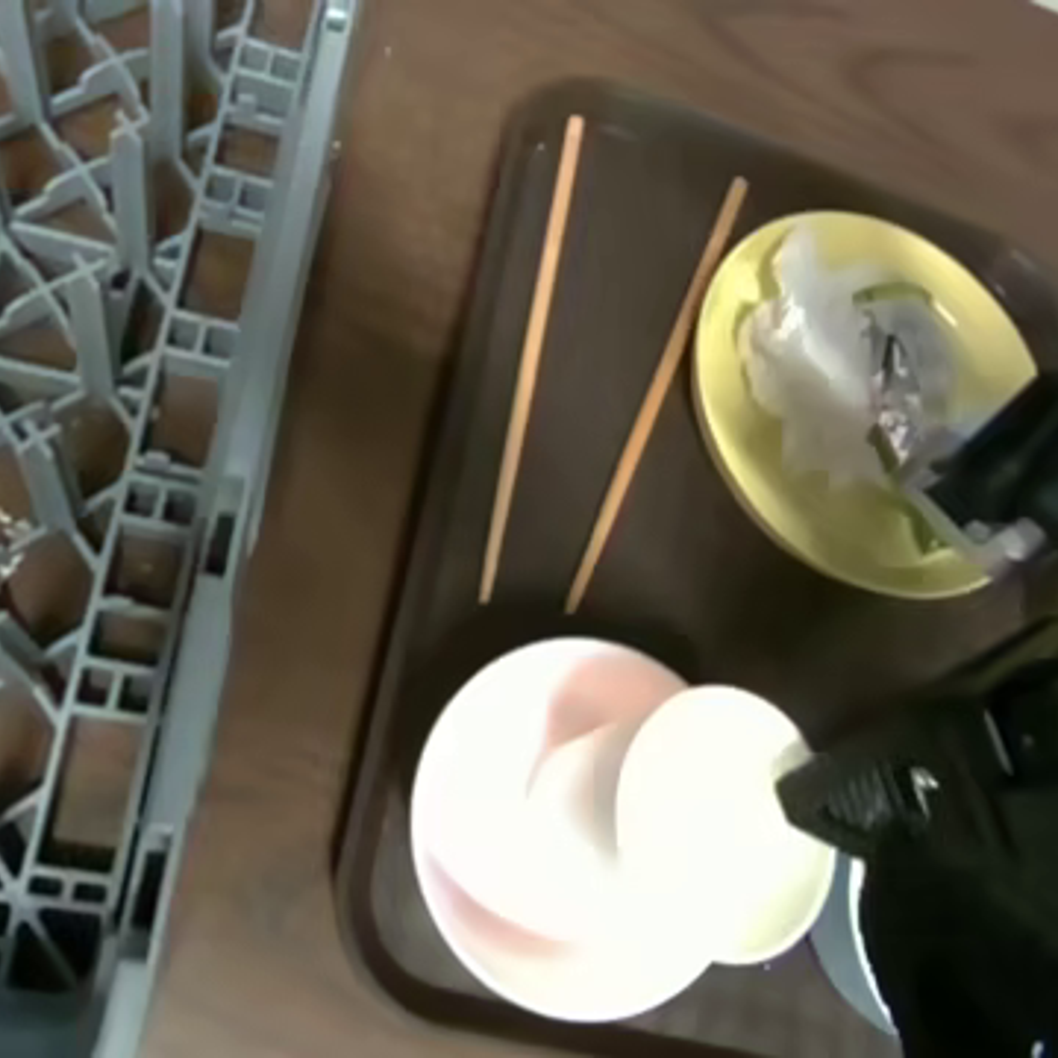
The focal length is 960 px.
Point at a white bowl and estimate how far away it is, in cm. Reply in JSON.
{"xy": [730, 871], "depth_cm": 27.9}
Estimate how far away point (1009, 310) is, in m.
0.476
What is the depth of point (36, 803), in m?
0.304
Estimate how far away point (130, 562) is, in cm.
33.7
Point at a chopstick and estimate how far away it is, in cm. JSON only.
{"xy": [736, 192], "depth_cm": 45.7}
